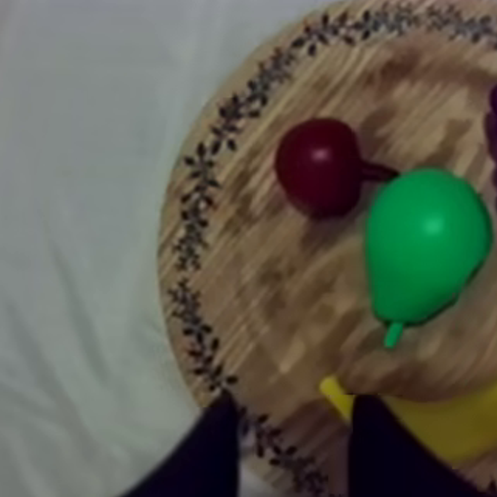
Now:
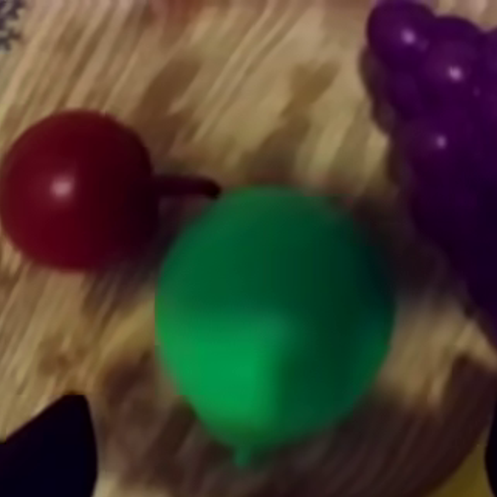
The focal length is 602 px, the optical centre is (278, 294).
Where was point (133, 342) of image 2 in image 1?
[328, 268]
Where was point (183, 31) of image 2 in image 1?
[388, 92]
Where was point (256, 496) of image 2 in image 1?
[388, 379]
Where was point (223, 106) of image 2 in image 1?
[407, 135]
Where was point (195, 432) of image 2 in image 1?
[358, 330]
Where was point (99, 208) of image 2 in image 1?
[343, 165]
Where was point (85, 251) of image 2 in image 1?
[329, 188]
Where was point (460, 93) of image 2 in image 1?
out of view
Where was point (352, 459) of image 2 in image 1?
[455, 356]
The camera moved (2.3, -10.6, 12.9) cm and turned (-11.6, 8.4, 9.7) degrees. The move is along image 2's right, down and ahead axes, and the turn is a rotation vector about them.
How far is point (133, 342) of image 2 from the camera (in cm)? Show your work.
In image 1: (328, 268)
Lens distortion: small
With the camera's turn undone = (328, 268) rotated by (11.6, -8.4, -9.7) degrees = (224, 143)
Parallax in y = 143 - 342 = -199 px
Pixels from centre = 143 - 294 = -151 px
Depth = (focal length × move down - pixels from centre × move ahead) / parallax = (602 × (-10.6) - (-151) × 12.9) / (-199) = (-6381.2 - (-1947.9)) / (-199) = -4433.3 / (-199) = 22.3 cm
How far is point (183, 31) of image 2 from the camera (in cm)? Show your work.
In image 1: (388, 92)
Lens distortion: too large to triangulate
Depth by eye ≈ 18.7 cm
